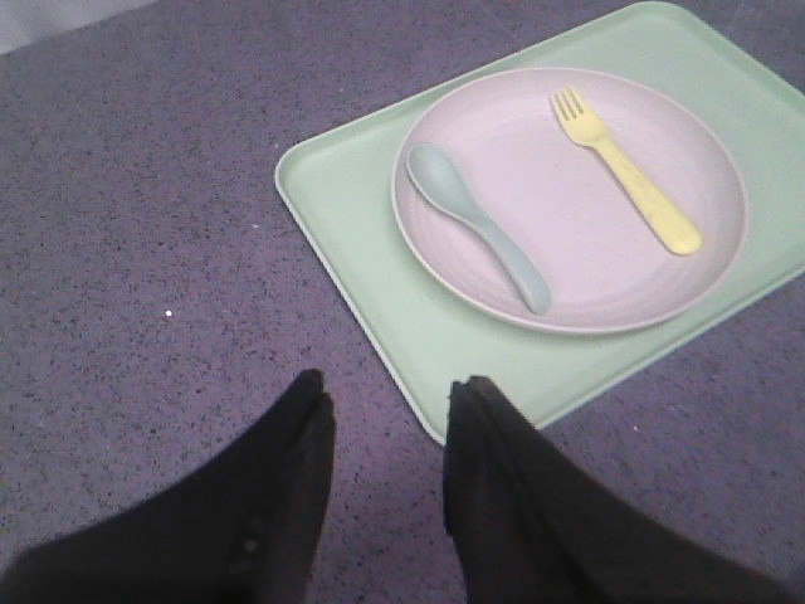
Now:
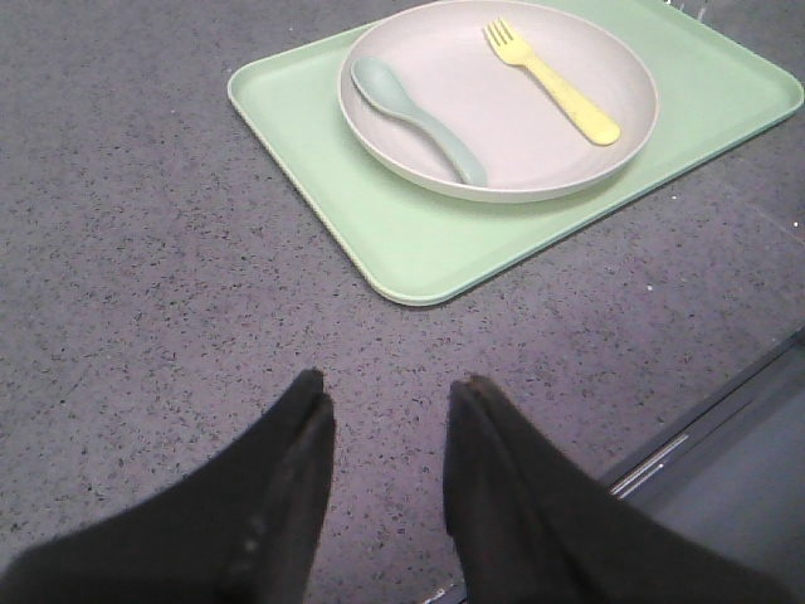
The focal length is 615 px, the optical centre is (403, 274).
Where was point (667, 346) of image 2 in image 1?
[748, 516]
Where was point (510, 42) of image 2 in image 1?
[579, 115]
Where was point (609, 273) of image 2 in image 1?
[684, 418]
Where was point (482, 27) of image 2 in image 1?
[549, 96]
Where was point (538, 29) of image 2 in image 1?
[608, 101]
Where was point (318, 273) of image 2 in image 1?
[369, 407]
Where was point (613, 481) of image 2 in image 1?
out of view
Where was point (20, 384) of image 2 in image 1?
hidden
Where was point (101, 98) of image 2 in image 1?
[144, 180]
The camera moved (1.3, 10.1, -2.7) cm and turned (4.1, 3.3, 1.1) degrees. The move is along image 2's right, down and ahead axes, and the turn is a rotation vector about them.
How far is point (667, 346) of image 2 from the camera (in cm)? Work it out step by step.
Same point in image 1: (748, 516)
Lens distortion: small
Corrected for the turn = (748, 516) rotated by (-4.1, -3.3, -1.1) degrees = (717, 554)
Parallax in y = 554 - 346 = 208 px
Pixels from centre = 554 - 274 = 280 px
Depth = (focal length · move down - pixels from centre · move ahead) / parallax = (615 · 10.1 - 280 · (-2.7)) / 208 = (6211.5 - (-756)) / 208 = 6967.5 / 208 = 33.5 cm
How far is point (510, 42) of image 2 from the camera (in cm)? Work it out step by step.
Same point in image 1: (579, 115)
Lens distortion: small
Corrected for the turn = (579, 115) rotated by (-4.1, -3.3, -1.1) degrees = (536, 160)
Parallax in y = 160 - 42 = 118 px
Pixels from centre = 160 - 274 = -114 px
Depth = (focal length · move down - pixels from centre · move ahead) / parallax = (615 · 10.1 - (-114) · (-2.7)) / 118 = (6211.5 - 307.8) / 118 = 5903.7 / 118 = 50.0 cm
